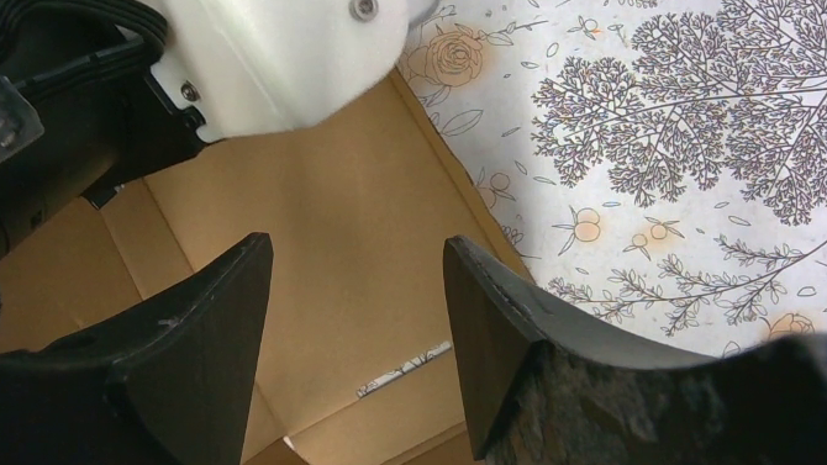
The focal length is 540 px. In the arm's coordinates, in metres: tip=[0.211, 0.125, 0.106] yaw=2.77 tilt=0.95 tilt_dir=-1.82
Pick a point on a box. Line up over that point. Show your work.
Box: pixel (356, 189)
Going straight down, the gripper lands at: (395, 234)
Offset right in the image ≈ -0.018 m
Offset up in the image ≈ 0.021 m
Image right, in the arm's axes = (cos(yaw), sin(yaw)) = (cos(2.77), sin(2.77)) = (-0.932, 0.363)
Image up, in the arm's axes = (-sin(yaw), cos(yaw)) = (-0.363, -0.932)
Move = offset right × image right + offset up × image up = -0.018 × (-0.932, 0.363) + 0.021 × (-0.363, -0.932) = (0.009, -0.026) m
Goal = tip + move = (0.211, 0.125) + (0.009, -0.026) = (0.220, 0.099) m
Length of the move = √(0.009² + (-0.026)²) = 0.028 m
Lined up to begin with (within 0.02 m)? 0.028 ≥ 0.02, so no
